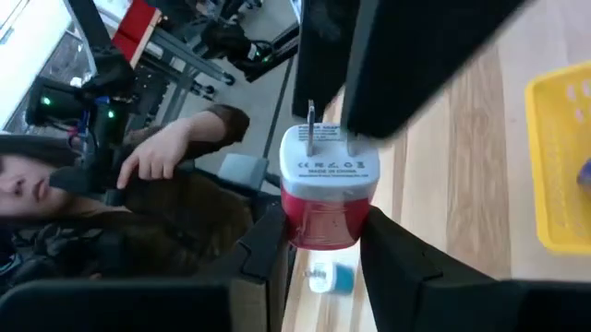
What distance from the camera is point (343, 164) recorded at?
3.32 inches

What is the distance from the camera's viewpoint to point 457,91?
297 millimetres

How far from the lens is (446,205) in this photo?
0.860 feet

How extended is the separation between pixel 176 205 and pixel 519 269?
0.668 meters

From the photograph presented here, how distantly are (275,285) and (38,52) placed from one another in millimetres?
4032

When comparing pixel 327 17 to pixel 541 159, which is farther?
pixel 541 159

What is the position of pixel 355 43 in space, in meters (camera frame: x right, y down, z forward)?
(0.012, -0.025, 0.061)

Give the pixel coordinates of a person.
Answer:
(110,212)

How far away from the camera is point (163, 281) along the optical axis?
1.40 inches

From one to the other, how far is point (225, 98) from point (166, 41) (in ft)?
2.579

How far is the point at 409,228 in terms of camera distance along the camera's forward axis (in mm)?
280

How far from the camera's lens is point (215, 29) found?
1.937 ft

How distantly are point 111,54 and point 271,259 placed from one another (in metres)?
0.579

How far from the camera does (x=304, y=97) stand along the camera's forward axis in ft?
0.410

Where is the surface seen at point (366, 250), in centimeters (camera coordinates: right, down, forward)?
(2.1, 2.5, 9.0)

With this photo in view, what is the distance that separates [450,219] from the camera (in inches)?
10.07

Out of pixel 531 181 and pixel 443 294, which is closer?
pixel 443 294

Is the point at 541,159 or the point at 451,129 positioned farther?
the point at 451,129
